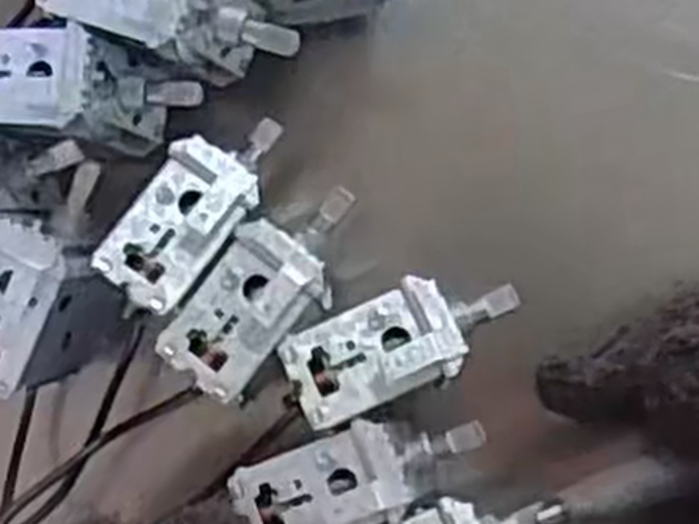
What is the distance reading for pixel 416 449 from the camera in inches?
10.64

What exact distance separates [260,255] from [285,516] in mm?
58

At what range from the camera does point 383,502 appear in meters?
0.25

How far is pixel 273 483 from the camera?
26.1 cm

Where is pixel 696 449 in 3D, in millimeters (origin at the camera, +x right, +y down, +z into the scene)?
(75, 40, 254)

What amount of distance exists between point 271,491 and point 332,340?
0.04 m

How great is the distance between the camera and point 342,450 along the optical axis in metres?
0.26

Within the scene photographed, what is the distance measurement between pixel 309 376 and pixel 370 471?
0.02 meters

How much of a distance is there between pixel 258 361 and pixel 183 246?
3.1 centimetres

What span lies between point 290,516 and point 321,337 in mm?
40

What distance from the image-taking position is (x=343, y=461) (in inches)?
10.19

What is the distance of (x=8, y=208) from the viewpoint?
0.27 m

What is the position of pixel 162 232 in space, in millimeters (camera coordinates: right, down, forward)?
(-42, -7, 263)

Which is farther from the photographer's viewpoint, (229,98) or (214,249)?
(229,98)

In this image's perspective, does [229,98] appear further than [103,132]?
Yes

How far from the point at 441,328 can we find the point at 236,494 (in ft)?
0.20

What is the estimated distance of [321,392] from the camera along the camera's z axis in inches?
10.13

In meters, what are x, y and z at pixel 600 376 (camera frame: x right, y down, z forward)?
(0.058, 0.027, 0.271)

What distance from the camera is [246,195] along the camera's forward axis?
262mm

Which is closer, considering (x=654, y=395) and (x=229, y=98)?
(x=654, y=395)

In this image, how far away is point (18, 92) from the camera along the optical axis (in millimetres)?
261
